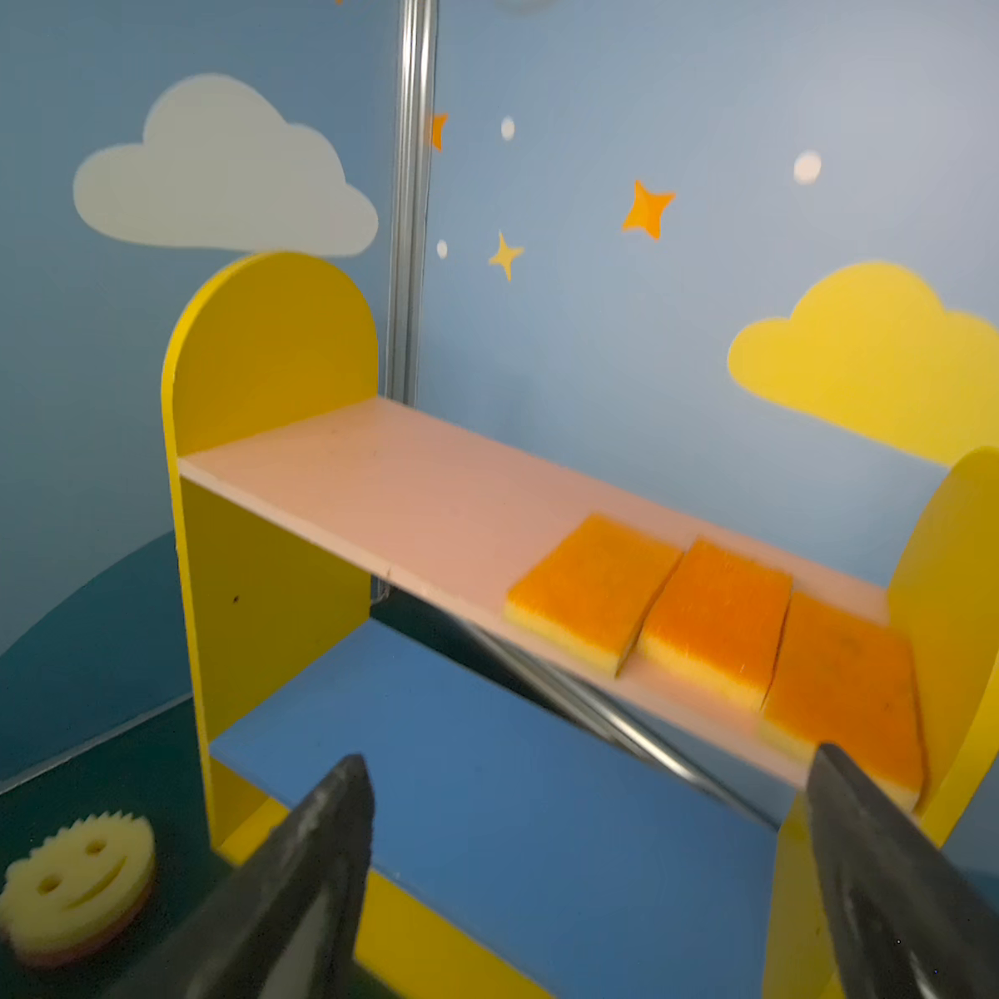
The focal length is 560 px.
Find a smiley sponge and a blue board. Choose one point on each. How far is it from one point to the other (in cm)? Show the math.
Smiley sponge: pixel (77, 889), depth: about 48.1 cm
Blue board: pixel (588, 865), depth: about 46.7 cm
Gap in the image plane: about 43.9 cm
Depth gap = 48.1 - 46.7 = 1.4 cm
Total distance = sqrt(gap in the image plane^2 + depth gap^2) = sqrt(43.9^2 + 1.4^2) = 43.9 cm
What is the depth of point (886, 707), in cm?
28.2
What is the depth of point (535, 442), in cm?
72.3
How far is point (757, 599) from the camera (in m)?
0.341
